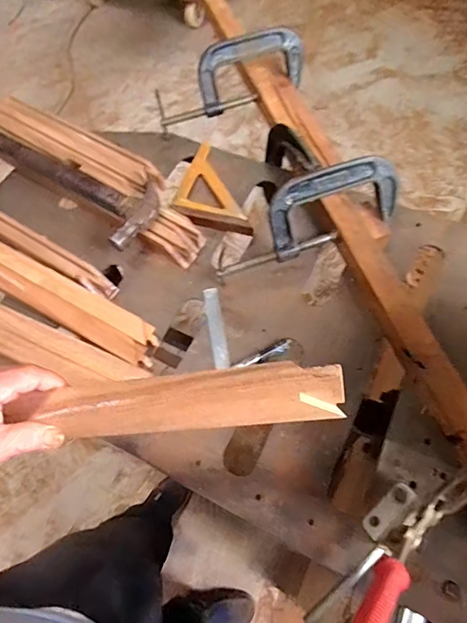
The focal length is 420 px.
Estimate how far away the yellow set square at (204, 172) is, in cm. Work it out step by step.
Endpoints: (201, 143), (249, 235)
Physical size ~ 16.7 cm
Size in pixels = sqrt((249 - 201)**2 + (235 - 143)**2) = 104 px
Depth = focal length * physical size / size in pixels = 420 * 16.7 / 104 = 67.4 cm
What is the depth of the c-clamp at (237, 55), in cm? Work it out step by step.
Endpoints: (161, 117), (303, 66)
Physical size ~ 26.2 cm
Size in pixels = sqrt((303 - 161)**2 + (117 - 66)**2) = 151 px
Depth = focal length * physical size / size in pixels = 420 * 26.2 / 151 = 72.9 cm
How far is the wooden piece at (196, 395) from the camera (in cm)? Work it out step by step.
Endpoints: (4, 414), (343, 388)
Physical size ~ 26.9 cm
Size in pixels = sqrt((343 - 4)**2 + (414 - 388)**2) = 340 px
Depth = focal length * physical size / size in pixels = 420 * 26.9 / 340 = 33.2 cm
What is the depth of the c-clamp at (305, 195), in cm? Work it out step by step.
Endpoints: (217, 274), (396, 200)
Physical size ~ 27.4 cm
Size in pixels = sqrt((396 - 217)**2 + (274 - 200)**2) = 194 px
Depth = focal length * physical size / size in pixels = 420 * 27.4 / 194 = 59.3 cm
